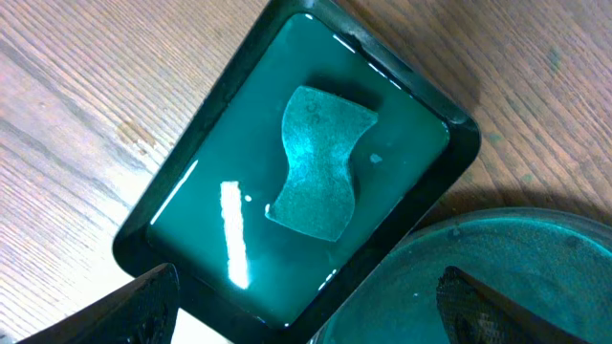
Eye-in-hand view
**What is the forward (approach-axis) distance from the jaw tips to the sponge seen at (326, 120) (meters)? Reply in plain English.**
Counting only the direction the gripper points, the sponge seen at (326, 120) is ahead of the jaw tips by 0.163 m.

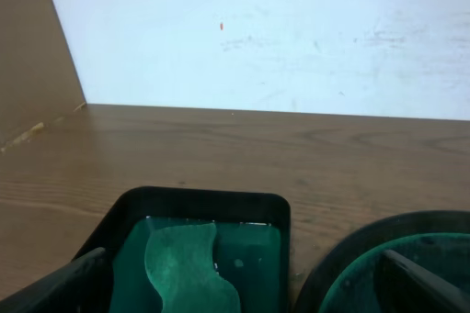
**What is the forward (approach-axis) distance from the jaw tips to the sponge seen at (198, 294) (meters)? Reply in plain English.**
Counting only the direction the gripper points, the sponge seen at (198, 294) is ahead of the jaw tips by 0.100 m.

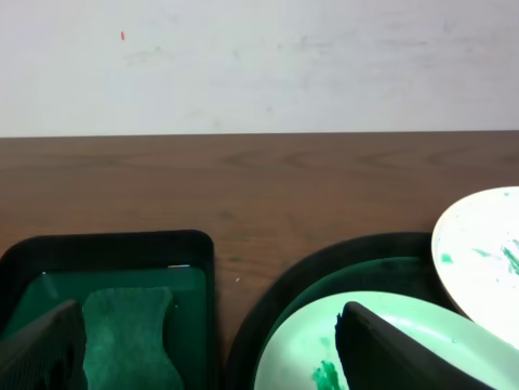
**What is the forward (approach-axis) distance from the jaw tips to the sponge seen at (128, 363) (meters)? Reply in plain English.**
Counting only the direction the gripper points, the sponge seen at (128, 363) is ahead of the jaw tips by 0.091 m.

